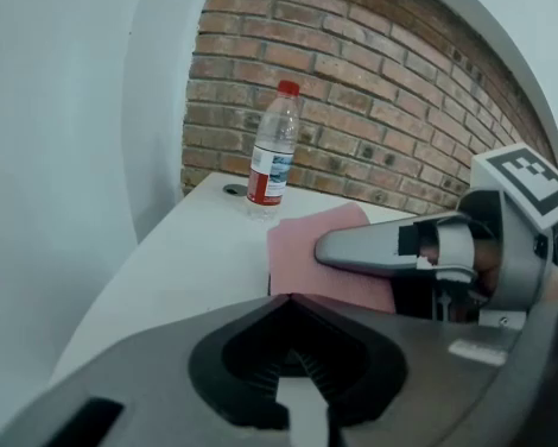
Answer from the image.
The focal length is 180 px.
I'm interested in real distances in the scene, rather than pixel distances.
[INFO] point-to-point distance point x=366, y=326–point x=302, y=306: 37 millimetres.
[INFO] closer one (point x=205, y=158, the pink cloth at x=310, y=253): The pink cloth at x=310, y=253.
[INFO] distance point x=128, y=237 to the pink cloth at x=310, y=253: 406 millimetres.
